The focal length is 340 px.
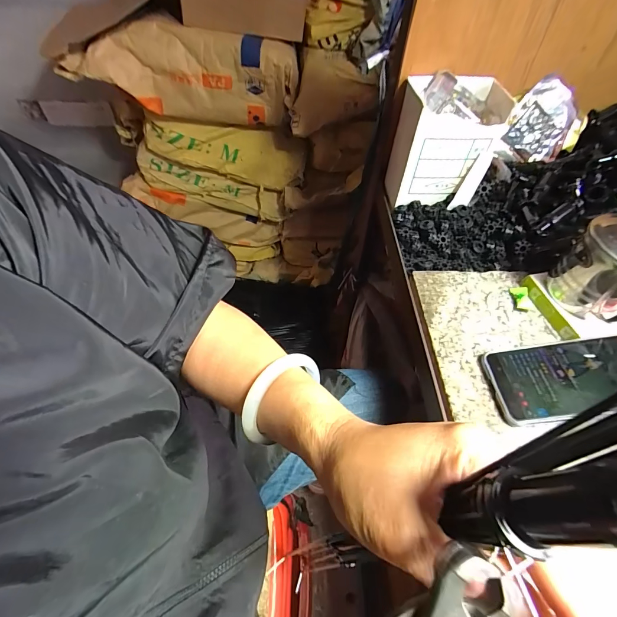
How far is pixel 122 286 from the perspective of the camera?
218 millimetres

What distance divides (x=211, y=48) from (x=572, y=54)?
69.7 centimetres

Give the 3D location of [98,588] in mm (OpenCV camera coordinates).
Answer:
(-100, 134, 162)

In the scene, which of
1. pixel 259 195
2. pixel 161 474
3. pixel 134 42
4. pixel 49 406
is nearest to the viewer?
pixel 49 406

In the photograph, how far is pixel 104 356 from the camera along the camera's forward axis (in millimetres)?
191

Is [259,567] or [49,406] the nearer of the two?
[49,406]

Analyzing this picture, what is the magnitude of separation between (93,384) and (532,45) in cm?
61.4

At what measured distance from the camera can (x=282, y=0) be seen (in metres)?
0.757

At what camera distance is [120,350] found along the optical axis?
0.665ft

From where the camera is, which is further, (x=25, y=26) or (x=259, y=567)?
(x=25, y=26)

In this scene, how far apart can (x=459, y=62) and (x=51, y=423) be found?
1.929ft

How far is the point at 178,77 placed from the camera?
0.819 meters

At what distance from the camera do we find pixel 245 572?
29.1 centimetres

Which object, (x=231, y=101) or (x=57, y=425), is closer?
(x=57, y=425)

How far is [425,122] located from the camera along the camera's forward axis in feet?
1.361

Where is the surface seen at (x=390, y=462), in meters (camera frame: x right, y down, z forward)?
(0.036, 0.067, 0.145)

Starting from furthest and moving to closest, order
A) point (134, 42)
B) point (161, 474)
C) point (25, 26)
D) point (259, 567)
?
point (25, 26) > point (134, 42) > point (259, 567) > point (161, 474)

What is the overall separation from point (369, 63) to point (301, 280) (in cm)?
94.1

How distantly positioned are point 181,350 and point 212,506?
0.555 feet

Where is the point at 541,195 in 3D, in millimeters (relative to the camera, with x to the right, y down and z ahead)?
(310, -150, 445)

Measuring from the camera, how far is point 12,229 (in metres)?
0.154

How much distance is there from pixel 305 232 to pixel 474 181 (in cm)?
81.7

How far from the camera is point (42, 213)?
0.562ft
